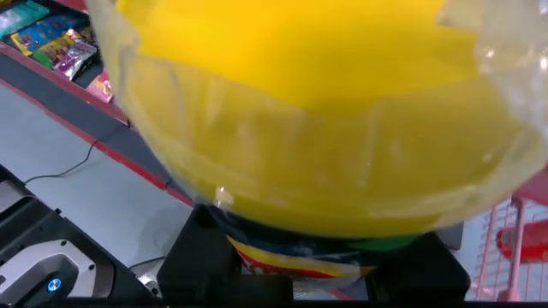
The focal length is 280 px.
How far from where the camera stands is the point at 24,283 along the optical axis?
1.143ft

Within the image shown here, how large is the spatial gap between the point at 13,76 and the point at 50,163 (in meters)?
0.532

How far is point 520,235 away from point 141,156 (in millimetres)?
1232

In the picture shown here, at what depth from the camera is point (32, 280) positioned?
1.163 ft

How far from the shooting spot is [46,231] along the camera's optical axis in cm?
39.8

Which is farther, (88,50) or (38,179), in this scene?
(38,179)

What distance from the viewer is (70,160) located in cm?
127.4

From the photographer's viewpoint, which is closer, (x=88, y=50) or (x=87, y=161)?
(x=88, y=50)

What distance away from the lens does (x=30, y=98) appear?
1.368m

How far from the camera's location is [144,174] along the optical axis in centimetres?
119.6

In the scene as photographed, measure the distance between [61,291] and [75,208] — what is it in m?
1.041

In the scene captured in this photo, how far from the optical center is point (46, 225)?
0.405m

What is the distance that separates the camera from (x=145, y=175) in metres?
1.201

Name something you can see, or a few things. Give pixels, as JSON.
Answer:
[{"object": "chip can", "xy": [317, 111]}]

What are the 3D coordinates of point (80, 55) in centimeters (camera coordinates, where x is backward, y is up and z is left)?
(-95.7, 34.3, 66.5)

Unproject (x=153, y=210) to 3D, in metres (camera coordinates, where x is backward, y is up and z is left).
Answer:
(-1.181, -0.233, 0.506)

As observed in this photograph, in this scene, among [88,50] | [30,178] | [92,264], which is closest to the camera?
[92,264]

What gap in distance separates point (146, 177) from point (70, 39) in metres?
0.581
